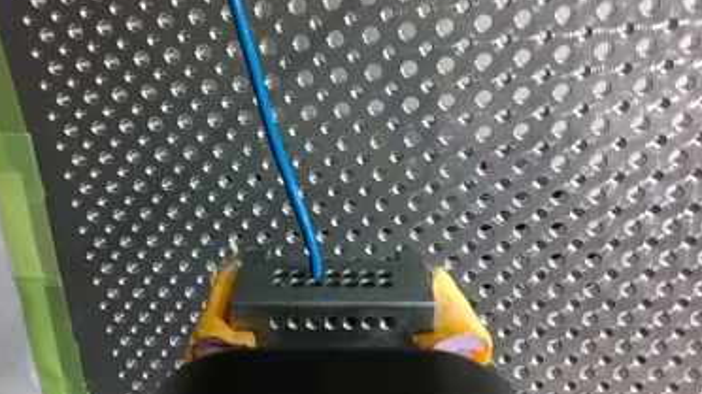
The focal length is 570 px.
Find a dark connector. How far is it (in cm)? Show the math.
Pixel: (333, 298)
Opposite edges: (231, 298), (435, 300)
Apparent size = √((435 − 231)² + (300 − 298)²) = 204 px
Actual size ≈ 4.1 cm
Depth = focal length × actual size / apparent size = 570 × 4.1 / 204 = 11.5 cm
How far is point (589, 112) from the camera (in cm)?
30.8
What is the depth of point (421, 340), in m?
0.112
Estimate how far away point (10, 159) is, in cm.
39.0
